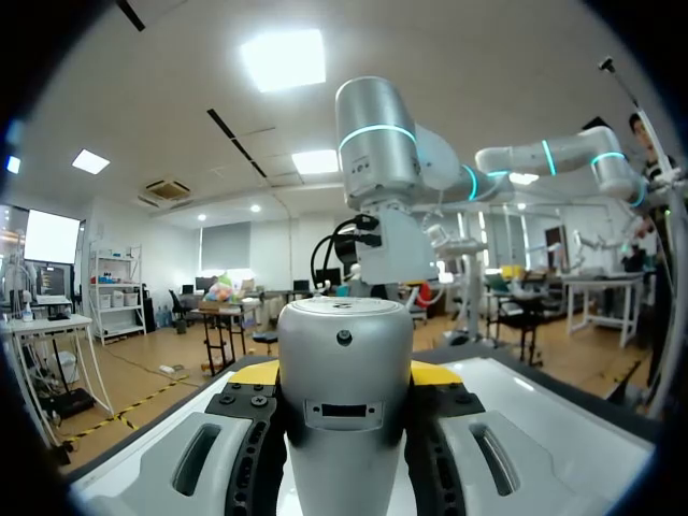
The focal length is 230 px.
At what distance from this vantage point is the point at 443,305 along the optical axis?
4.749m

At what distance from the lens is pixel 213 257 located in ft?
15.282

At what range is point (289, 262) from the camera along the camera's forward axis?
488.2 centimetres

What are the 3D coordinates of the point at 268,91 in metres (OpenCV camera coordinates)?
(-0.734, -1.579, 1.521)

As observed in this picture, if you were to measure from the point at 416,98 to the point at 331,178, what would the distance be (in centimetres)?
217.2

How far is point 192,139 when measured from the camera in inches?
74.05

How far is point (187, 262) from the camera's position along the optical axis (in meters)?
4.676

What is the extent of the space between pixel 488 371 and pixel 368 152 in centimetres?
44.8

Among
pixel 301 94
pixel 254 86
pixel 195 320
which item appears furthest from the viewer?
pixel 195 320

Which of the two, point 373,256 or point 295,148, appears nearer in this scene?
point 373,256

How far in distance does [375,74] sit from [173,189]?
3.598 meters

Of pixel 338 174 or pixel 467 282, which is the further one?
pixel 338 174

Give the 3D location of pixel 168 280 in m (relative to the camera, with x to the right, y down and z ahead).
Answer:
(-4.164, 0.324, 4.026)

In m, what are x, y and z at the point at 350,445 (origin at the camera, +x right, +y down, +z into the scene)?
(0.001, 0.065, 0.063)

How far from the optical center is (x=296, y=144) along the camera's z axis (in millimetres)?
2511

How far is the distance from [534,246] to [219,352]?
6.334 meters

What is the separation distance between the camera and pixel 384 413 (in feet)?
0.225

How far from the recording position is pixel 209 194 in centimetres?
350.2

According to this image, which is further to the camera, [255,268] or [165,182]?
[255,268]

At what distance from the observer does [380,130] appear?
22.1 cm

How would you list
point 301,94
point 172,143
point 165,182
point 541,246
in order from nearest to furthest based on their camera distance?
point 301,94, point 172,143, point 165,182, point 541,246

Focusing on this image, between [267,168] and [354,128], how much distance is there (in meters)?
3.299

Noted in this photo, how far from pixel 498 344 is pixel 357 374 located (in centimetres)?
212.8
